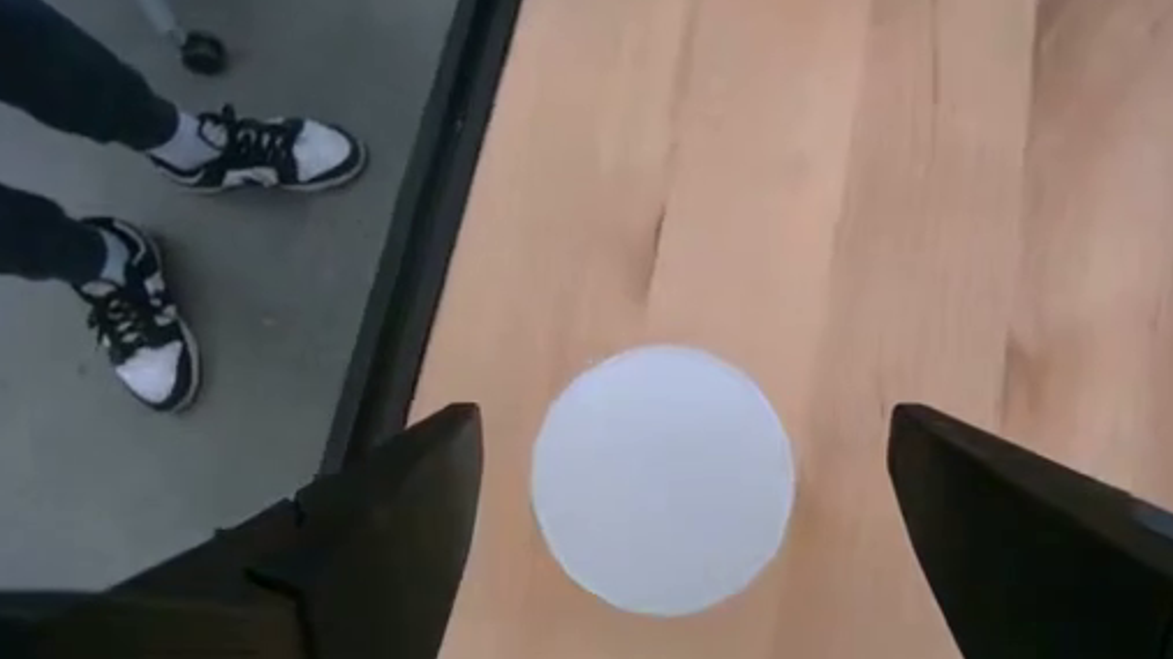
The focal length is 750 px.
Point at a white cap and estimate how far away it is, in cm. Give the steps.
Pixel: (660, 477)
Edge pixels: (602, 360), (722, 600)
Apparent size = sqrt((722 - 602)**2 + (600 - 360)**2) = 268 px
Real size ~ 4.4 cm
Depth = focal length * real size / apparent size = 750 * 4.4 / 268 = 12.3 cm
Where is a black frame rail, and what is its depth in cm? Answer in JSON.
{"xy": [410, 278], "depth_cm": 20.7}
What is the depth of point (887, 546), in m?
0.178
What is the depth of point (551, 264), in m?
0.204
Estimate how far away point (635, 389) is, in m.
0.130
